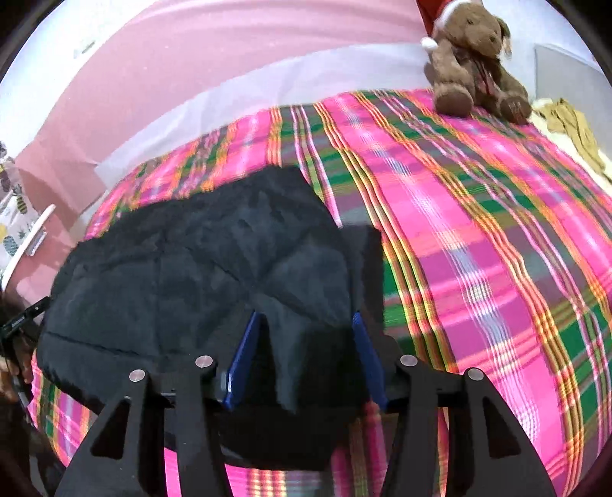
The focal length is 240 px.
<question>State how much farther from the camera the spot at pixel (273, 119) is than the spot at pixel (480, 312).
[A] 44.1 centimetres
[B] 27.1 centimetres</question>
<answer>A</answer>
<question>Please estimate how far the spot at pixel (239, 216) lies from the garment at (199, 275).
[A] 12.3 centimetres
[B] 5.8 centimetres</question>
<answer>B</answer>
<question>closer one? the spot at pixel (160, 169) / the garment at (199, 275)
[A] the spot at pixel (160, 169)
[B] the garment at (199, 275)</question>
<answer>B</answer>
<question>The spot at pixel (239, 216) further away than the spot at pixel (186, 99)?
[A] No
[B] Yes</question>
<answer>A</answer>
